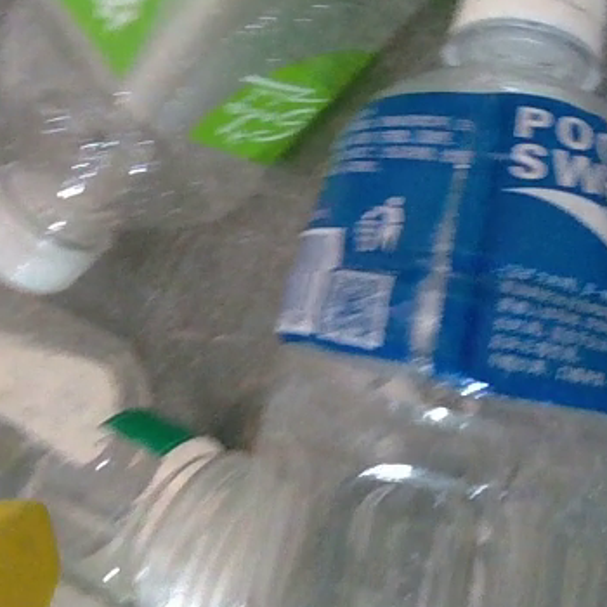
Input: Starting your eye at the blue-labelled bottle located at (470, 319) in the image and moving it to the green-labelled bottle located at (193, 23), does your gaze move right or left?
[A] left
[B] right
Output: [A] left
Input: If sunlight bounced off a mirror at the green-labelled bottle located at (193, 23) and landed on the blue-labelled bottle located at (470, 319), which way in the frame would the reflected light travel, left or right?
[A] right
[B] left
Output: [A] right
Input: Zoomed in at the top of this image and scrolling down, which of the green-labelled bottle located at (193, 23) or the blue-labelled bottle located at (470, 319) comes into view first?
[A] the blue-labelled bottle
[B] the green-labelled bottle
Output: [B] the green-labelled bottle
